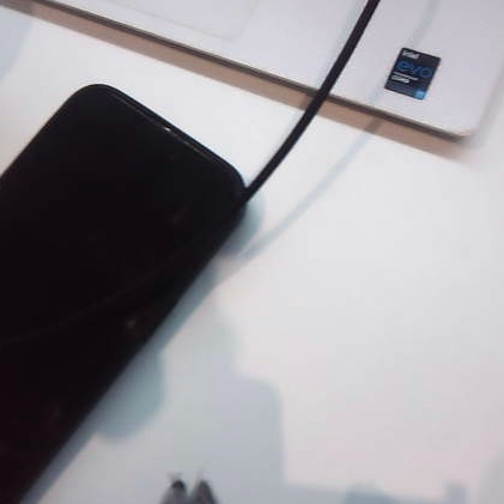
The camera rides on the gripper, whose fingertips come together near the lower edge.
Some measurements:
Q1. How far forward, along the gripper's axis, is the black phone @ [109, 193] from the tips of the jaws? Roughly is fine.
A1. approximately 0.11 m

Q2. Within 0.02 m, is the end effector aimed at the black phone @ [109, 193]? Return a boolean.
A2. false

